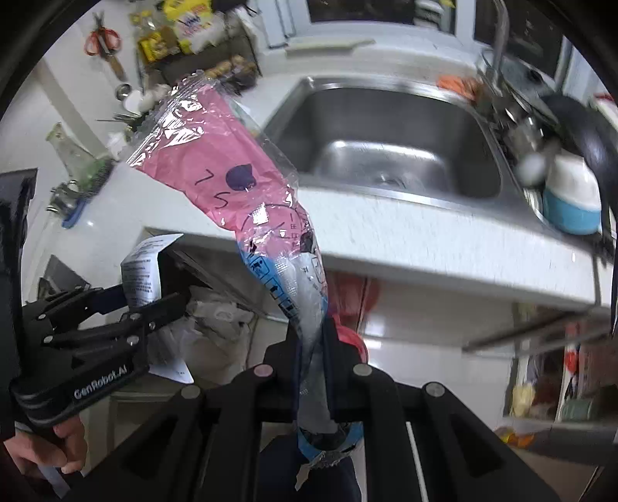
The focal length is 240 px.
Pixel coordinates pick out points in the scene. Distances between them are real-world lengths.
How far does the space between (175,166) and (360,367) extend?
11.5 centimetres

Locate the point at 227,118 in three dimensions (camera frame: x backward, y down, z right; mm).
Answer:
(-90, -67, -39)

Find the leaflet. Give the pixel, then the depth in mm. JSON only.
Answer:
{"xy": [142, 266], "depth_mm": 118}

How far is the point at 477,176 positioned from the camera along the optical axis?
14.67 inches

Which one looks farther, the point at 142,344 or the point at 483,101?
the point at 483,101

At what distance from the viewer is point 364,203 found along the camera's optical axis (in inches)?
10.27

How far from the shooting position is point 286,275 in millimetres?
104

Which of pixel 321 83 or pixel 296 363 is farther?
pixel 321 83

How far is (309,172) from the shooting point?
21.15 inches

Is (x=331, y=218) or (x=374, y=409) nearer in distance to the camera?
(x=374, y=409)

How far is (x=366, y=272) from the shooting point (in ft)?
0.864

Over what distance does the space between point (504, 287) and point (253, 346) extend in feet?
3.124

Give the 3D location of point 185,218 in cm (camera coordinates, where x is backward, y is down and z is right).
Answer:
(-28.8, -6.2, -17.2)

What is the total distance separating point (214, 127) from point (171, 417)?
4.58 inches

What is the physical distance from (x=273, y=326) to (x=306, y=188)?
81.7cm

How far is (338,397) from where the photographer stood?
0.228 feet

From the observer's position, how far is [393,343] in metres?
0.911

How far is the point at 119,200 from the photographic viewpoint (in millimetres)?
341
